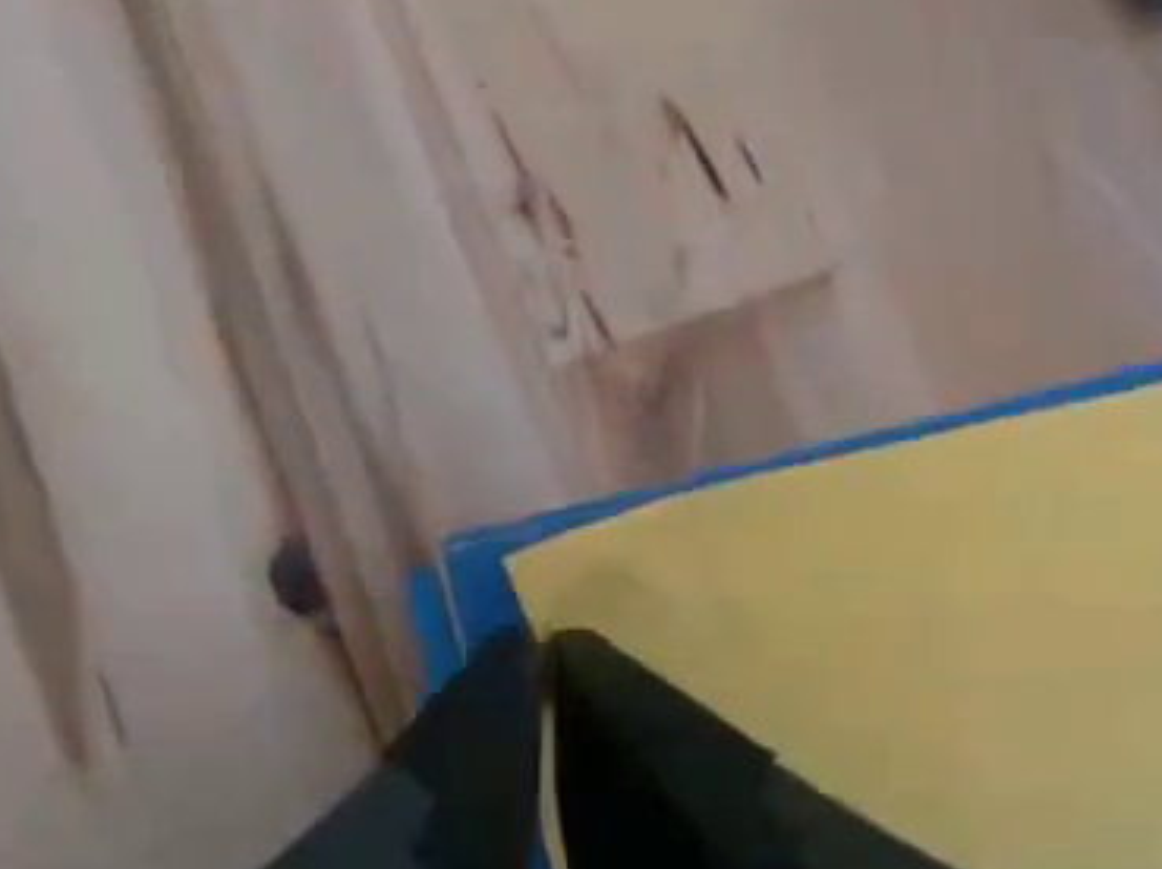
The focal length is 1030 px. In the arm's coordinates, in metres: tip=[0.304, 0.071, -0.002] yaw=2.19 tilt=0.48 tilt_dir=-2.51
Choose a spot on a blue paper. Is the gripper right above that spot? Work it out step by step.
Blue paper: pixel (473, 593)
Spot straight below the gripper: (554, 678)
Offset right in the image ~ -0.009 m
Offset up in the image ~ 0.010 m
Image right, in the arm's axes = (cos(yaw), sin(yaw)) = (cos(2.19), sin(2.19)) = (-0.580, 0.814)
Image up, in the arm's axes = (-sin(yaw), cos(yaw)) = (-0.814, -0.580)
Move = offset right * image right + offset up * image up = -0.009 * (-0.580, 0.814) + 0.010 * (-0.814, -0.580) = (-0.003, -0.013) m
Target = tip + move = (0.304, 0.071) + (-0.003, -0.013) = (0.301, 0.058) m
Length of the move = sqrt((-0.003)**2 + (-0.013)**2) = 0.013 m
Lined up (within 0.02 m)? 0.013 < 0.02, so yes
